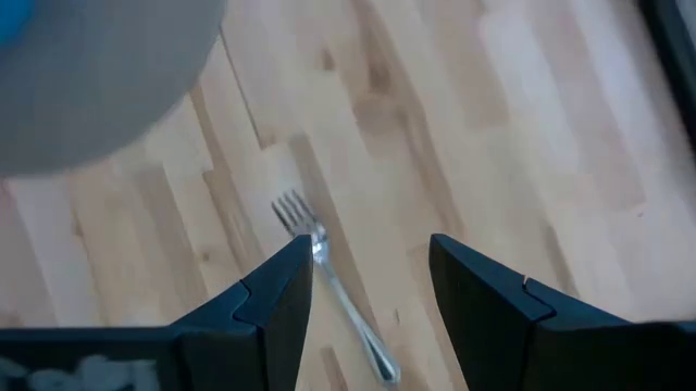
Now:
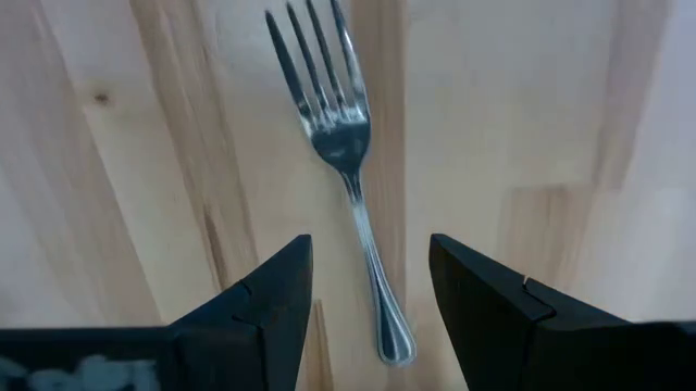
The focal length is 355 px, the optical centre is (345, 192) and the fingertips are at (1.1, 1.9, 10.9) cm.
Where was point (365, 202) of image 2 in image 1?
[336, 275]
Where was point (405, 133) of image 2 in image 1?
[343, 232]
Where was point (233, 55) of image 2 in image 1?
[260, 223]
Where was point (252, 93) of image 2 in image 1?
[271, 237]
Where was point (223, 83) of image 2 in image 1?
[258, 236]
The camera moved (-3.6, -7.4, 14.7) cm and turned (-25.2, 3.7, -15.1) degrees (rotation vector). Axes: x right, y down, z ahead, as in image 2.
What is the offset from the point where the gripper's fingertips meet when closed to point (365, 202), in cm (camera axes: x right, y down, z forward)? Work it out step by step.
In image 1: (336, 275)
Lens distortion: small
With the camera's turn undone = (336, 275) rotated by (25.2, -3.7, 15.1) degrees = (312, 110)
Parallax in y = 110 − 202 = -92 px
Pixels from centre = 110 − 192 = -82 px
Depth = (focal length × move down − pixels from centre × move ahead) ÷ parallax = (355 × (-7.4) − (-82) × 14.7) ÷ (-92) = (-2627 − (-1205.4)) ÷ (-92) = -1421.6 ÷ (-92) = 15.5 cm
Right of the camera = (x − centre x) × depth ÷ focal length = (365 − 345) × 15.5 ÷ 355 = 0.9 cm
Down from the camera = (y − centre y) × depth ÷ focal length = (202 − 192) × 15.5 ÷ 355 = 0.4 cm
Offset = (right, down, depth) − fingertips = (0.9, 0.4, 15.5) − (1.1, 1.9, 10.9) = (-0.2, -1.5, 4.6) cm
If I closed now, would that point be between the fingertips? no
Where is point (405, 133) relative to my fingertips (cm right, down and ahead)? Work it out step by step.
In image 1: (343, 232)
Lens distortion: small
With the camera's turn undone = (343, 232) rotated by (25.2, -3.7, 15.1) degrees = (330, 68)
Parallax in x = 330 − 405 = -75 px
Pixels from centre = 330 − 345 = -15 px
Depth = (focal length × move right − pixels from centre × move ahead) ÷ parallax = (355 × (-3.6) − (-15) × 14.7) ÷ (-75) = (-1278 − (-220.5)) ÷ (-75) = -1057.5 ÷ (-75) = 14.1 cm
Right of the camera = (x − centre x) × depth ÷ focal length = (405 − 345) × 14.1 ÷ 355 = 2.4 cm
Down from the camera = (y − centre y) × depth ÷ focal length = (133 − 192) × 14.1 ÷ 355 = -2.3 cm
Offset = (right, down, depth) − fingertips = (2.4, -2.3, 14.1) − (1.1, 1.9, 10.9) = (1.3, -4.2, 3.2) cm
If I closed now, would that point be between the fingertips? no
